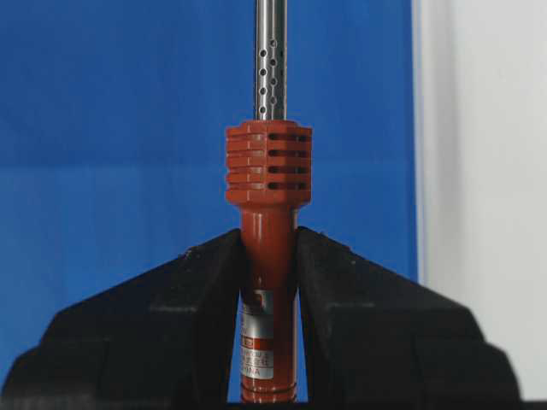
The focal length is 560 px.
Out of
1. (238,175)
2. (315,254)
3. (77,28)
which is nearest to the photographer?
(315,254)

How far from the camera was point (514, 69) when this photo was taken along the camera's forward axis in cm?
28.5

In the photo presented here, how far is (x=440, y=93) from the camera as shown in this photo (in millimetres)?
286

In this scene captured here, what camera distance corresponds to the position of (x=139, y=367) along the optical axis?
7.1 centimetres

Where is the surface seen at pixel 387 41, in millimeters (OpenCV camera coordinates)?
(60, -88, 283)

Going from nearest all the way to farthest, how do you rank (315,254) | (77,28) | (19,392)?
(19,392), (315,254), (77,28)

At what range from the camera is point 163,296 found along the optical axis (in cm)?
9.0

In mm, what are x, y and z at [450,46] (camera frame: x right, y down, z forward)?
(92, -85, 284)

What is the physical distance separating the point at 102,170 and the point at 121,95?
0.128ft

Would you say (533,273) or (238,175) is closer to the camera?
(238,175)

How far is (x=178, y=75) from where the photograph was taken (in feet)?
0.914

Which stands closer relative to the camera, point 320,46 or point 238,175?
point 238,175

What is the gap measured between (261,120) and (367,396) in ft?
0.324

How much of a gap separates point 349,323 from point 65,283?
235 millimetres

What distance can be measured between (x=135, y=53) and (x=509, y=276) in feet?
0.739

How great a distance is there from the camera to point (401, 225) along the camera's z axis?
0.956 feet

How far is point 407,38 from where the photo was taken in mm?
283

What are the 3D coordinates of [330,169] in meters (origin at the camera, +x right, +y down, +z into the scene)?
(0.031, -0.022, 0.287)

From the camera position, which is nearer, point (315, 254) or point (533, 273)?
point (315, 254)

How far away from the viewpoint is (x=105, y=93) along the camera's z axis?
278 millimetres

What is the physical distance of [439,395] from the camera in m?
0.068
